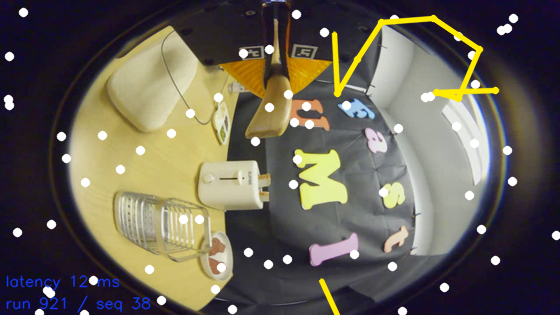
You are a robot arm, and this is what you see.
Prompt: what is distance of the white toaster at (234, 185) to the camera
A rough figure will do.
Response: about 30 cm

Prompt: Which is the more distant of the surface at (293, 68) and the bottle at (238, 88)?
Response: the bottle at (238, 88)

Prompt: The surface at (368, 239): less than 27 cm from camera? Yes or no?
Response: no

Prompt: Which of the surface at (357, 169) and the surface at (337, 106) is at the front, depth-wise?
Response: the surface at (357, 169)

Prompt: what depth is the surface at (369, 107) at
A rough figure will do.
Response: about 103 cm

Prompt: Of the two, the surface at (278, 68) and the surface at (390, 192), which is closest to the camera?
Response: the surface at (278, 68)

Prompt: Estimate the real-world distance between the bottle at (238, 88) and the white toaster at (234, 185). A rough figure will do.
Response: about 54 cm

